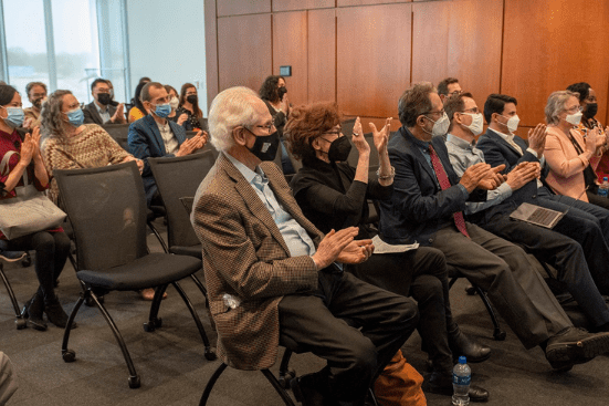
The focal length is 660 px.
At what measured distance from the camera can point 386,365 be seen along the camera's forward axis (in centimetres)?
265

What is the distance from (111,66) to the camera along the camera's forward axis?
43.5 feet

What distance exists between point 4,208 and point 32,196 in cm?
20

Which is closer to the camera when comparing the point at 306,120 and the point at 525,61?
the point at 306,120

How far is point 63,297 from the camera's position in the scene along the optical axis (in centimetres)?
447

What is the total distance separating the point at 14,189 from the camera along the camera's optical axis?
4.02 m

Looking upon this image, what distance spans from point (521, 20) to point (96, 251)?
547 centimetres

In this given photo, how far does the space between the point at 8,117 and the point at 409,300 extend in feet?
8.96

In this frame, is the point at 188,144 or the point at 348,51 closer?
the point at 188,144

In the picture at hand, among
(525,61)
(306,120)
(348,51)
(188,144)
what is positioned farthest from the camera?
(348,51)

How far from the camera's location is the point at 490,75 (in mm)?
7453

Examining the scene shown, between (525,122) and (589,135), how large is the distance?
2833 millimetres

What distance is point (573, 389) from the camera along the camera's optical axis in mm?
2964

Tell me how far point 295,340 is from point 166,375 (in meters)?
1.13

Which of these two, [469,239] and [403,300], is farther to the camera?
[469,239]

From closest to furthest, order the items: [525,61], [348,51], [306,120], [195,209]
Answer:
[195,209] → [306,120] → [525,61] → [348,51]

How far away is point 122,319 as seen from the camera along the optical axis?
400cm

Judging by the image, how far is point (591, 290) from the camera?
3.38 meters

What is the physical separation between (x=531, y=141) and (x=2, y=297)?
3.53m

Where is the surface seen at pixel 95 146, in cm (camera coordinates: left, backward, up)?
(133, -429, 36)

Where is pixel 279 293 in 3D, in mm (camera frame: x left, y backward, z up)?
(90, -2367, -326)

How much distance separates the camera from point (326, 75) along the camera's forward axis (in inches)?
361

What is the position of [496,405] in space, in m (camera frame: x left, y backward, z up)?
(-0.85, -2.84, -0.89)
